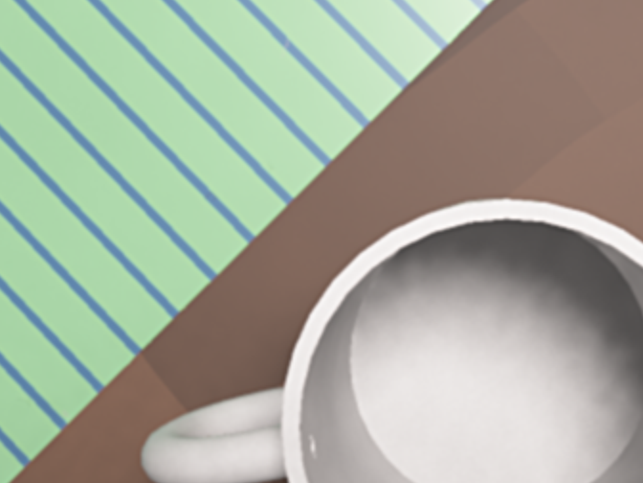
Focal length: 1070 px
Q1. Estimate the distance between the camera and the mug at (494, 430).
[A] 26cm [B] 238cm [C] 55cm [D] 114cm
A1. A

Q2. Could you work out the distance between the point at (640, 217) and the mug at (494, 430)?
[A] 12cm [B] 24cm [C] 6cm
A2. C

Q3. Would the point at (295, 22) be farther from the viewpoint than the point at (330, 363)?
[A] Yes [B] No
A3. A

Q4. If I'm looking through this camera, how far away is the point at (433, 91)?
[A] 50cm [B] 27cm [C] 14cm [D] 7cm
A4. B

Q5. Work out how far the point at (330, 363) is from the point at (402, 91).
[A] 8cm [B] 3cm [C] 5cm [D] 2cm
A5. A

